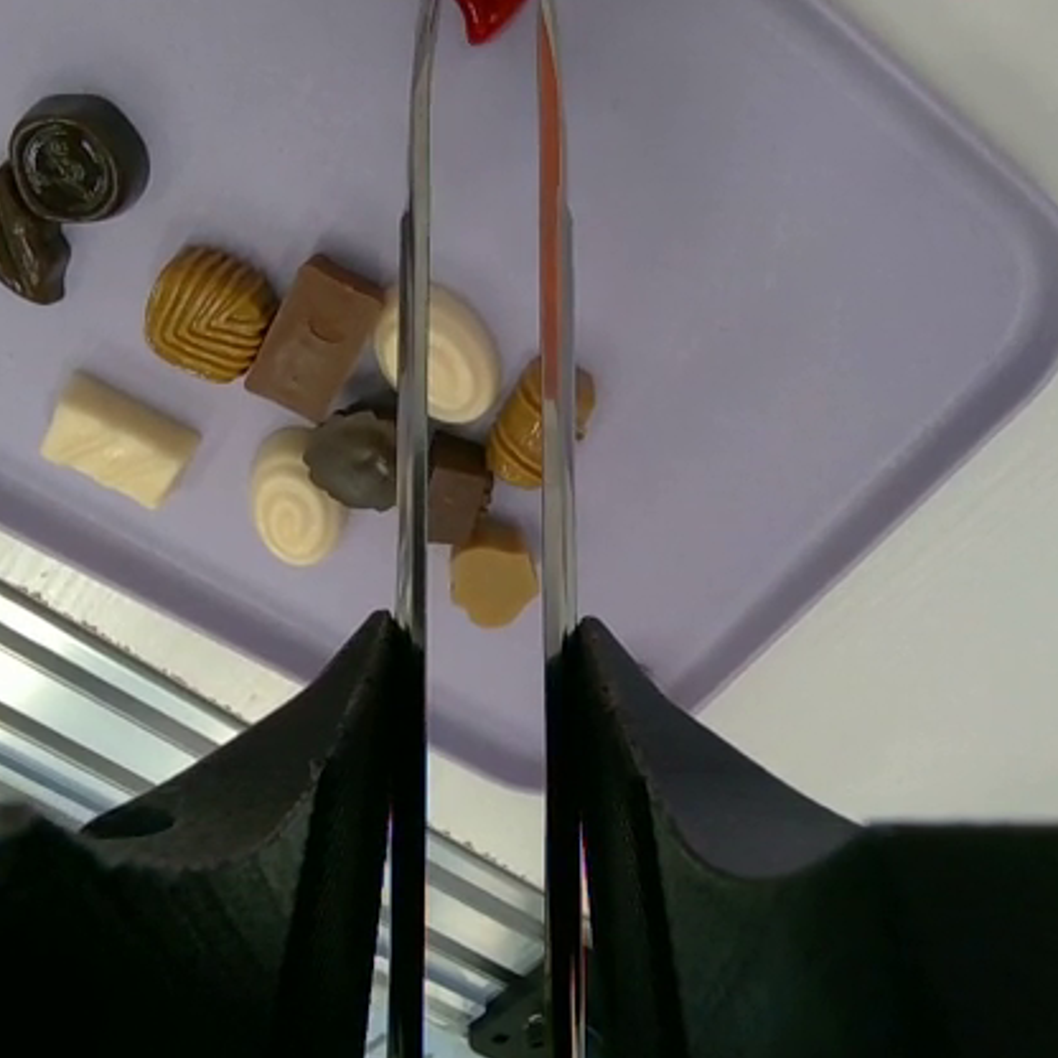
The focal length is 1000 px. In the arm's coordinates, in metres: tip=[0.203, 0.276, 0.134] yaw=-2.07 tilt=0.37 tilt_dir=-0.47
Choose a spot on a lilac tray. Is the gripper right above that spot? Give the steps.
Lilac tray: at (832, 288)
Going straight down, the gripper lands at: (499, 367)
Gap right in the image ≈ 0.081 m
Gap up in the image ≈ 0.018 m
Image right, in the arm's axes = (cos(yaw), sin(yaw)) = (cos(-2.07), sin(-2.07)) = (-0.479, -0.878)
Image up, in the arm's axes = (-sin(yaw), cos(yaw)) = (0.878, -0.479)
Move = gap right × image right + gap up × image up = 0.081 × (-0.479, -0.878) + 0.018 × (0.878, -0.479) = (-0.023, -0.080) m
New position = tip + move = (0.203, 0.276) + (-0.023, -0.080) = (0.180, 0.196) m
Distance to move = √((-0.023)² + (-0.080)²) = 0.083 m
Lined up (within 0.02 m)? 0.083 ≥ 0.02, so no
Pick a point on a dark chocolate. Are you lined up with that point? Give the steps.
Dark chocolate: at (24, 245)
Going straight down, the gripper lands at: (499, 367)
Gap right in the image ≈ -0.110 m
Gap up in the image ≈ 0.030 m
Image right, in the arm's axes = (cos(yaw), sin(yaw)) = (cos(-2.07), sin(-2.07)) = (-0.479, -0.878)
Image up, in the arm's axes = (-sin(yaw), cos(yaw)) = (0.878, -0.479)
Move = gap right × image right + gap up × image up = -0.110 × (-0.479, -0.878) + 0.030 × (0.878, -0.479) = (0.079, 0.082) m
New position = tip + move = (0.203, 0.276) + (0.079, 0.082) = (0.282, 0.358) m
Distance to move = √(0.079² + 0.082²) = 0.114 m
Lined up (within 0.02 m)? 0.114 ≥ 0.02, so no
